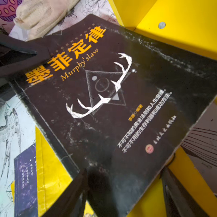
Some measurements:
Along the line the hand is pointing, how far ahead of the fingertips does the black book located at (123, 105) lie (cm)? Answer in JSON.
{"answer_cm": 4.2}
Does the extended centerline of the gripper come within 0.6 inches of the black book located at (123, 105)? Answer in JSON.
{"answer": false}
